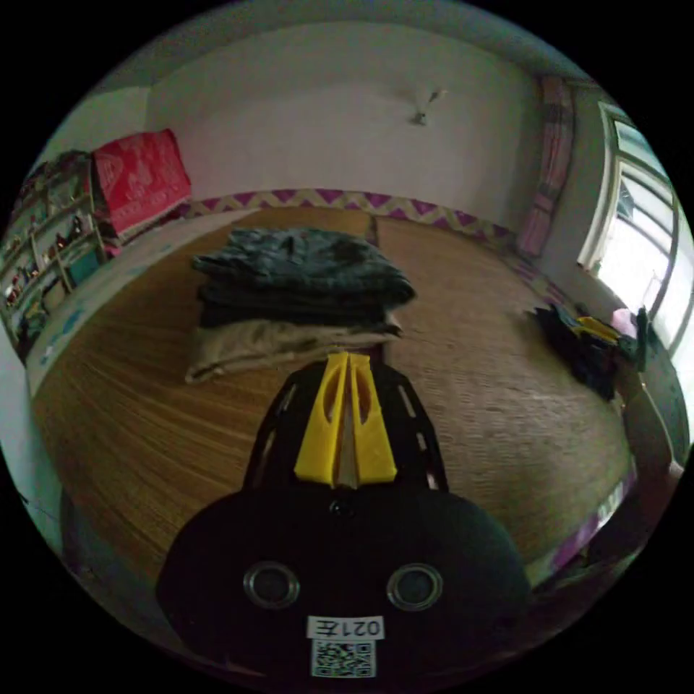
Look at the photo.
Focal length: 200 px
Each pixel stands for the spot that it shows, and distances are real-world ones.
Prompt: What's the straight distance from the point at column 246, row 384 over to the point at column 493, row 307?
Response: Roughly 826 millimeters.

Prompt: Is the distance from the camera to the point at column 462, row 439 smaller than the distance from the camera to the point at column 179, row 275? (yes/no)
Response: Yes.

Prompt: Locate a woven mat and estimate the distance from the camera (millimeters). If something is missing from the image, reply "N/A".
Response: column 470, row 404, 369 millimeters

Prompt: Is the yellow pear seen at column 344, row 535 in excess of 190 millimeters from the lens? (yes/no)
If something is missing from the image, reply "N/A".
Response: N/A

